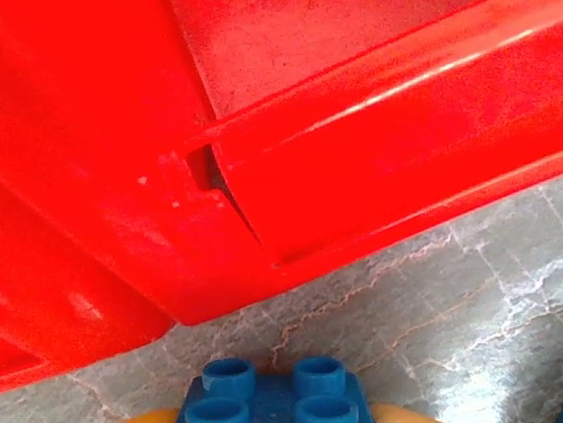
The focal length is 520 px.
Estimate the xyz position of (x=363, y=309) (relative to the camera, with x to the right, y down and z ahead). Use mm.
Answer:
(16, 19, 97)

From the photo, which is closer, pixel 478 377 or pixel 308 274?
pixel 308 274

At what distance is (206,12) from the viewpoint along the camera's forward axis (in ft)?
0.302

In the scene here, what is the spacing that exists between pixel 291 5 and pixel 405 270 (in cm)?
5.2

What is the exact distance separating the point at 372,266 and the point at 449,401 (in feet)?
0.101

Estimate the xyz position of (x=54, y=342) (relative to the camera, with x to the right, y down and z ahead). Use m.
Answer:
(-0.027, 0.015, 0.059)

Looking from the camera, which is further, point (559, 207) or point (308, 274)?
point (559, 207)

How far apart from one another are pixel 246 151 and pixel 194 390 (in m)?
0.054

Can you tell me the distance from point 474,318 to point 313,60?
56 mm

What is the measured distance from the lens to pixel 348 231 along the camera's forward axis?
0.195ft

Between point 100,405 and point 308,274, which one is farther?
point 100,405

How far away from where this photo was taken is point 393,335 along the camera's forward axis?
0.320ft

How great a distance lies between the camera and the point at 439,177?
5.7cm

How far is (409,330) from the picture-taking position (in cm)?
9.7

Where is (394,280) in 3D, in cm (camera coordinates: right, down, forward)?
(2.1, 1.3, 9.7)

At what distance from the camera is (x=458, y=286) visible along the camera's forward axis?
0.315ft

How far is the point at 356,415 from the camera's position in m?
0.073

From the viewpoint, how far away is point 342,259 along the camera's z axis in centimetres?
6.2

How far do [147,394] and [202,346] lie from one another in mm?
16

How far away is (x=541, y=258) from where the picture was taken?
9.5 cm

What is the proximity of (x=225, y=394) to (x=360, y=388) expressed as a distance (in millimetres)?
24
